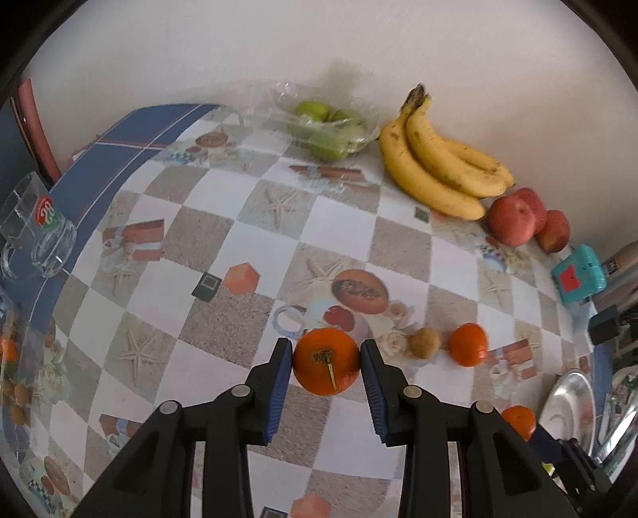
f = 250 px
Depth reading at the point at (390, 205)? Reply in plain English.
That's 26.5 centimeters.
Depth reading at the point at (510, 206)? Reply in plain English.
That's 24.6 centimeters.
Depth reading at the point at (224, 85)? Reply in plain English.
That's 31.2 centimeters.
Depth reading at the point at (290, 124)? Reply in plain English.
That's 23.7 centimeters.
Depth reading at the point at (455, 343)? Reply in plain English.
That's 18.5 centimeters.
Depth reading at the point at (421, 298)? Reply in plain English.
That's 21.9 centimeters.
